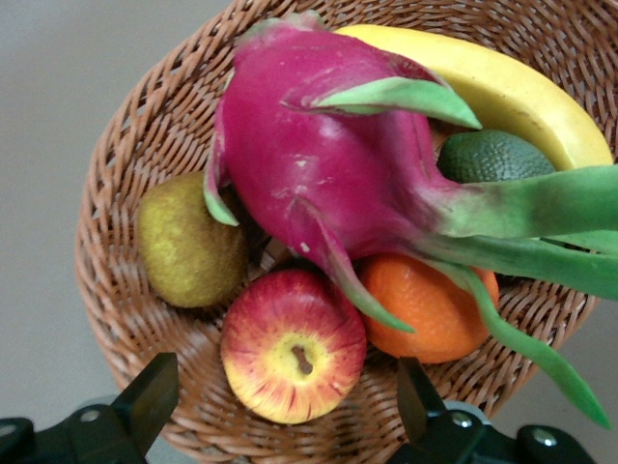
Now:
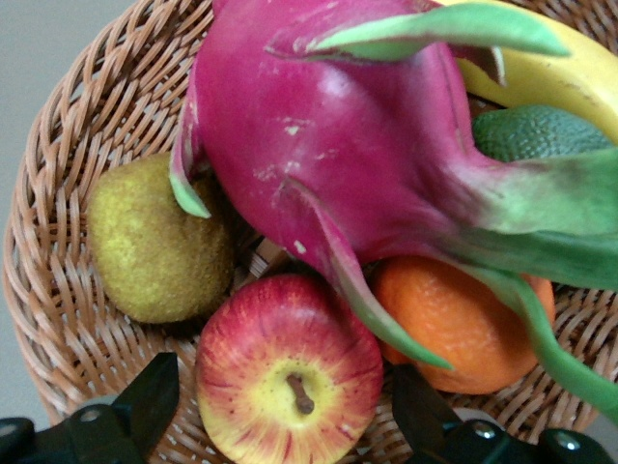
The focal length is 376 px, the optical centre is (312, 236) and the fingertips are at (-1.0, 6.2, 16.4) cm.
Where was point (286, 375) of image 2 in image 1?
[291, 345]
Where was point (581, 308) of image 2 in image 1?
[528, 294]
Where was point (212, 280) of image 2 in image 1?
[233, 273]
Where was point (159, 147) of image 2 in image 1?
[186, 165]
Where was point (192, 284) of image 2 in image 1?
[218, 277]
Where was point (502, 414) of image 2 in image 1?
[461, 376]
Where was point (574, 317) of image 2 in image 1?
[521, 301]
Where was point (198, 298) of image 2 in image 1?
[222, 287]
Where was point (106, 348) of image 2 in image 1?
[152, 327]
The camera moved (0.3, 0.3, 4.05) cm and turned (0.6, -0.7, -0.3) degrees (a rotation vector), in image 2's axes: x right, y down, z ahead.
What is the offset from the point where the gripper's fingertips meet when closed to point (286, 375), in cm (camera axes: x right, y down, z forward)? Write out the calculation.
Match in image 1: (291, 345)
Lens distortion: small
With the camera's turn undone = (291, 345) rotated by (-0.6, 0.7, 0.3) degrees = (295, 349)
Parallax in y = 349 - 375 = -26 px
Pixels from centre = 349 - 236 = 113 px
Depth = (focal length * move down - pixels from centre * move ahead) / parallax = (376 * 0.3 - 113 * 4.05) / (-26) = (112.8 - 457.65) / (-26) = -344.85 / (-26) = 13.3 cm
Right of the camera = (x - centre x) * depth / focal length = (286 - 312) * 13.3 / 376 = -0.9 cm
Down from the camera = (y - centre y) * depth / focal length = (375 - 236) * 13.3 / 376 = 4.9 cm
Offset = (right, down, depth) - fingertips = (-0.9, 4.9, 13.3) - (-1.0, 6.2, 16.4) = (0.1, -1.3, -3.1) cm
Between the fingers? maybe
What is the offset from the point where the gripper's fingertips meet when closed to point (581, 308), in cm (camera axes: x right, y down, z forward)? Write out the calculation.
Match in image 1: (528, 294)
Lens distortion: small
With the camera's turn undone = (528, 294) rotated by (-0.6, 0.7, 0.3) degrees = (534, 300)
Parallax in x = 534 - 581 = -47 px
Pixels from centre = 534 - 312 = 222 px
Depth = (focal length * move right - pixels from centre * move ahead) / parallax = (376 * 0.3 - 222 * 4.05) / (-47) = (112.8 - 899.1) / (-47) = -786.3 / (-47) = 16.7 cm
Right of the camera: about 12.1 cm
Down from the camera: about 3.3 cm
Offset = (right, down, depth) - fingertips = (12.1, 3.3, 16.7) - (-1.0, 6.2, 16.4) = (13.1, -2.9, 0.3) cm
Between the fingers? no
